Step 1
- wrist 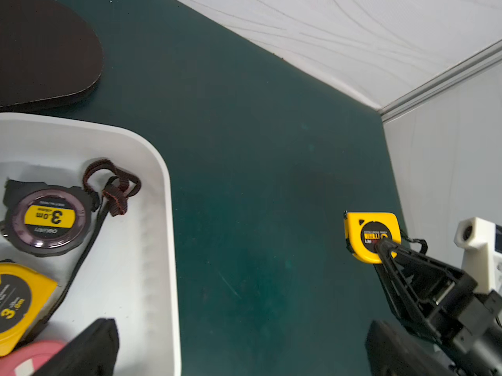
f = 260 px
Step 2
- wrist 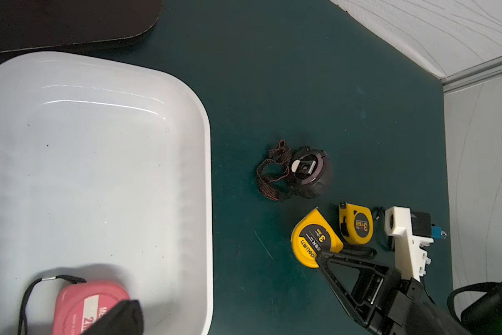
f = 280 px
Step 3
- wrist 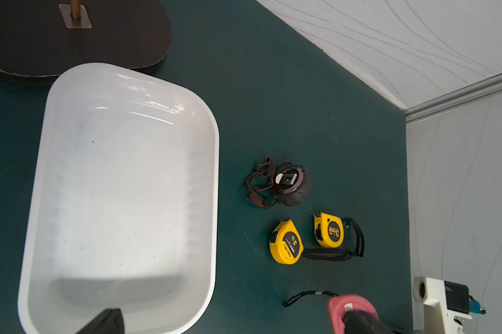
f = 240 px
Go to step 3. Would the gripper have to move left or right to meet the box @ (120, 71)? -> Left
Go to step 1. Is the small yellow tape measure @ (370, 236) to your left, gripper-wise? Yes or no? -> No
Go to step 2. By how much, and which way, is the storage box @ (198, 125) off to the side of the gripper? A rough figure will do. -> Left 76 mm
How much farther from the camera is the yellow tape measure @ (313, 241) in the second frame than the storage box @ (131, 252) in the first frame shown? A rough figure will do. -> 55 mm
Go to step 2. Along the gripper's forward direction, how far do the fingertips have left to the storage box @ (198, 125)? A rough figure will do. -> 202 mm
